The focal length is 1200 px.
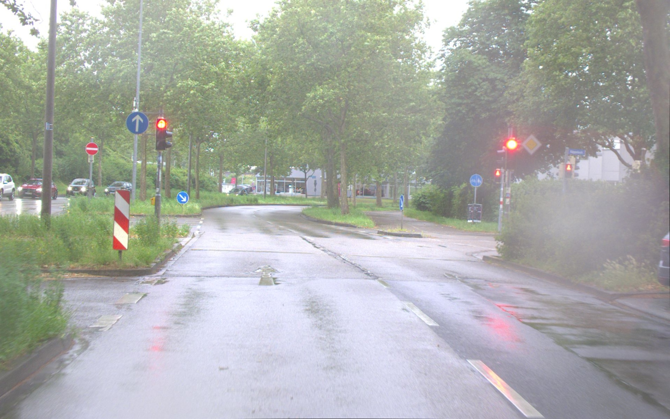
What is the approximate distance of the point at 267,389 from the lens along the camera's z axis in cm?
924

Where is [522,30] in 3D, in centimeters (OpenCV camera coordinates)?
(1106, -1009, 6957)

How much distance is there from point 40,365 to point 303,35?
53916 mm

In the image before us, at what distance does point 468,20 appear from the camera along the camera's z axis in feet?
232

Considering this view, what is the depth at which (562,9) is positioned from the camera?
2270 inches

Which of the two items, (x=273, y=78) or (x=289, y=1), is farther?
(x=273, y=78)

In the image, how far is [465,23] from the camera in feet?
231

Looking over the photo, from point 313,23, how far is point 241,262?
41.0 metres

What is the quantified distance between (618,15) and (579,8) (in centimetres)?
186

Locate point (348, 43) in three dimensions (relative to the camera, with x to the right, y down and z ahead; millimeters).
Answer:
(893, -8998, 67128)

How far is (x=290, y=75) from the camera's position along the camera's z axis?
62.6 m

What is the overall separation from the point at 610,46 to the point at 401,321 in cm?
4213

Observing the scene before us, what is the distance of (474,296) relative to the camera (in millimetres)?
17721

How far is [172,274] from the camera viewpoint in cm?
2016

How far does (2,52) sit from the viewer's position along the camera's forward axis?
78.8 meters

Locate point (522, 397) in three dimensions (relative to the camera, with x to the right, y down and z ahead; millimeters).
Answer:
(1421, 1429, 8934)

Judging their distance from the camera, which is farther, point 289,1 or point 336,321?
point 289,1

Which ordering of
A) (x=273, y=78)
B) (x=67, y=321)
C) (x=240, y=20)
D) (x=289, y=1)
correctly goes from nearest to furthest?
(x=67, y=321)
(x=289, y=1)
(x=273, y=78)
(x=240, y=20)

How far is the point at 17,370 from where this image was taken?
29.4 feet

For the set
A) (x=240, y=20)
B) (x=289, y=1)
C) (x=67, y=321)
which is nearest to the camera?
(x=67, y=321)

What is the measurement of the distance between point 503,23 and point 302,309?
57525 millimetres

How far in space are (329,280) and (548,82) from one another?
40.8 m

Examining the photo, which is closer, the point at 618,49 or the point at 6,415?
the point at 6,415
